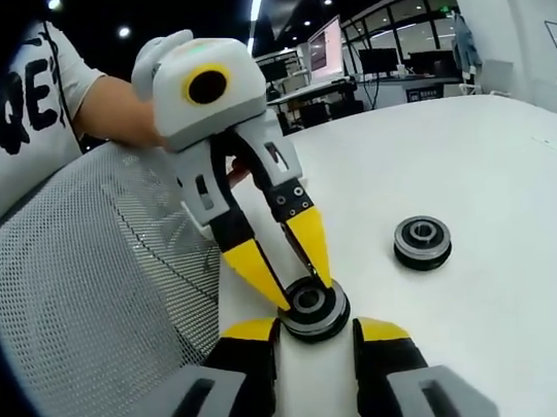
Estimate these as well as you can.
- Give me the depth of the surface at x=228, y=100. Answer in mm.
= 122
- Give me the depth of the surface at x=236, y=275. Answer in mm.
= 191
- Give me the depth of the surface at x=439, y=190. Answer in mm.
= 181
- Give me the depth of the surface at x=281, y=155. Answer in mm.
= 142
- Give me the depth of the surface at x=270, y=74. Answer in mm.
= 3034
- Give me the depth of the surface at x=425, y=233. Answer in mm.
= 128
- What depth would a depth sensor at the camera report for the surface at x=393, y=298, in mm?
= 116
